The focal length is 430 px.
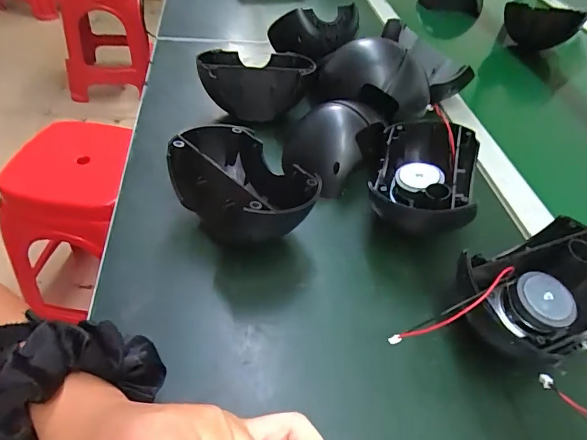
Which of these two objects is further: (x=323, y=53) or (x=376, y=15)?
(x=376, y=15)

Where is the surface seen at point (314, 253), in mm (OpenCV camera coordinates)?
(20, 31, 398)

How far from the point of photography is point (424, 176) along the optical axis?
1.327 feet

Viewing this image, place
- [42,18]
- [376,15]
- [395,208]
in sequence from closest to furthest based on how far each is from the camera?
[395,208]
[376,15]
[42,18]

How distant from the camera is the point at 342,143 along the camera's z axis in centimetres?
43.2

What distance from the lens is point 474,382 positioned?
0.320m

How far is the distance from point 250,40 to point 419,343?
52.9cm

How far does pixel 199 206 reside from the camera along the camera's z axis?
0.373 meters

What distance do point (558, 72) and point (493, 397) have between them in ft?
2.538

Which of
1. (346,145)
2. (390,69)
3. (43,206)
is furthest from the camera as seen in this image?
(43,206)

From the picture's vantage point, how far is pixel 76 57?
1636 millimetres

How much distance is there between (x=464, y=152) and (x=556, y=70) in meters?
0.587

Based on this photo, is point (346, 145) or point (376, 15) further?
point (376, 15)

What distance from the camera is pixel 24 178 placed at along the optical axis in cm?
82.1

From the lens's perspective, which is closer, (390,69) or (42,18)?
(390,69)

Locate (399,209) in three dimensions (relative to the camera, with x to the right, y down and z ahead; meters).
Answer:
(0.087, -0.009, 0.355)

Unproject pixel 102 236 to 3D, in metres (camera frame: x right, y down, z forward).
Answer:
(-0.357, 0.031, 0.807)

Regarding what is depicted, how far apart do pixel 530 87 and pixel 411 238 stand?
2.258 feet

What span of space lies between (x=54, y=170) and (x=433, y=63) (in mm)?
717

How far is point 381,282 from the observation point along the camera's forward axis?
36.9cm

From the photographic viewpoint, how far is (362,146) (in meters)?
0.428

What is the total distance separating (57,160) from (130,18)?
80.7cm

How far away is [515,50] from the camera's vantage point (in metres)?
0.822
